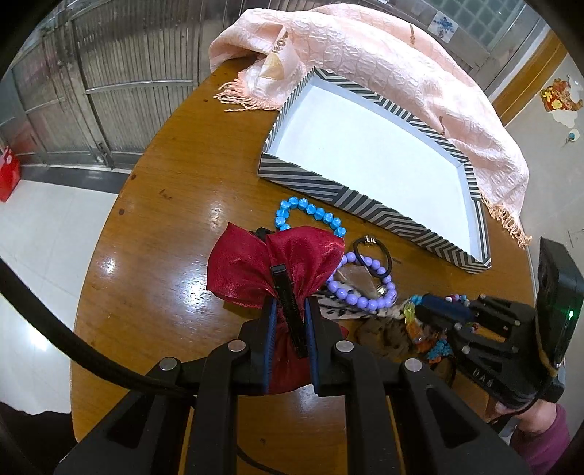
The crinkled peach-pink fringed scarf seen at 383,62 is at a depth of 9.4 in.
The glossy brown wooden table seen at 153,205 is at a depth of 7.0 in.
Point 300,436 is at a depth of 5.4 in.
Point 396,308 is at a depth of 7.0 in.
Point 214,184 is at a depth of 7.9 in.
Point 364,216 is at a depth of 8.6 in.
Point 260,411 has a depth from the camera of 5.5 in.
